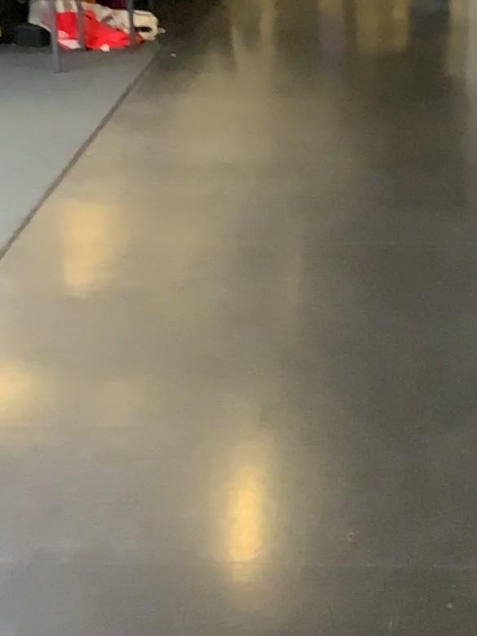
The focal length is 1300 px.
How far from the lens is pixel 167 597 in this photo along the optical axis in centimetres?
261

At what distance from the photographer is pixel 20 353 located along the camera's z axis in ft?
12.2

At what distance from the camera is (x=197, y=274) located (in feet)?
13.8

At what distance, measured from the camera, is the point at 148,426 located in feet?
10.8

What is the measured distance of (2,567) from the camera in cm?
274

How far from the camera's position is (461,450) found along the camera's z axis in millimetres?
3074

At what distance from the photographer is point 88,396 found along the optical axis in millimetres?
3450

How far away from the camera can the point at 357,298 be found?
3.94 metres
